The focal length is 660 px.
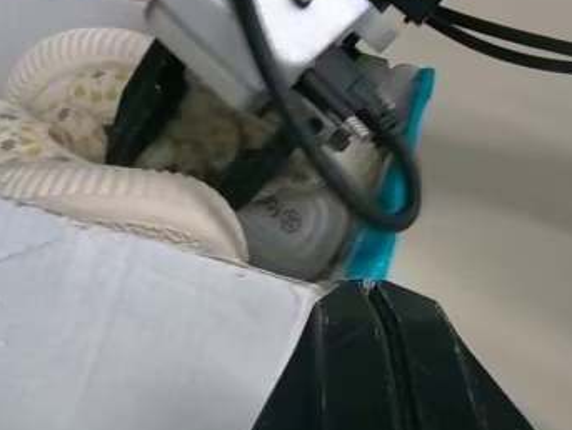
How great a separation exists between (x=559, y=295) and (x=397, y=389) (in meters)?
0.249

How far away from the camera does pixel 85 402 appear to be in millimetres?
129

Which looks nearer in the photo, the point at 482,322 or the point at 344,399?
the point at 344,399

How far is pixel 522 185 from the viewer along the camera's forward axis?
34.9 centimetres

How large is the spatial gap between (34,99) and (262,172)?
0.115 m

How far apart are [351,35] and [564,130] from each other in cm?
24.6

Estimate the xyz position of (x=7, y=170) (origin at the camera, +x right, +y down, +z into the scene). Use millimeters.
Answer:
(-78, -12, 188)

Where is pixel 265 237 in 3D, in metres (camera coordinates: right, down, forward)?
(-0.006, 0.008, 0.220)

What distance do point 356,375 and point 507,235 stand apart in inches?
10.59

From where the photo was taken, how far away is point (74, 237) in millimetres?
139

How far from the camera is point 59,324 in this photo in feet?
0.442

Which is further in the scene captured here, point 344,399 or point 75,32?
point 75,32

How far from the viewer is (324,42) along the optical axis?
18.6 cm

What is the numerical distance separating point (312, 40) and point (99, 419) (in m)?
0.114

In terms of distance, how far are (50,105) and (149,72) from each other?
0.057 m

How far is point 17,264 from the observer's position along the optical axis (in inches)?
5.46

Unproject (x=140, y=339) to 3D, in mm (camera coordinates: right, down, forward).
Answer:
(-29, 26, 133)

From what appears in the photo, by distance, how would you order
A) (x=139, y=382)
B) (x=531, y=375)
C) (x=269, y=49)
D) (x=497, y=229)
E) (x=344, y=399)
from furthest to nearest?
(x=497, y=229)
(x=531, y=375)
(x=269, y=49)
(x=139, y=382)
(x=344, y=399)

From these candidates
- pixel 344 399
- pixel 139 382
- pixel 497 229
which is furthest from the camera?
pixel 497 229

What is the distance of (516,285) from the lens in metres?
0.290

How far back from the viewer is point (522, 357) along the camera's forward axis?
0.846 ft

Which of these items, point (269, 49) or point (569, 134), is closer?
point (269, 49)

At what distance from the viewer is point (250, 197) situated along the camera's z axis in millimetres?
213
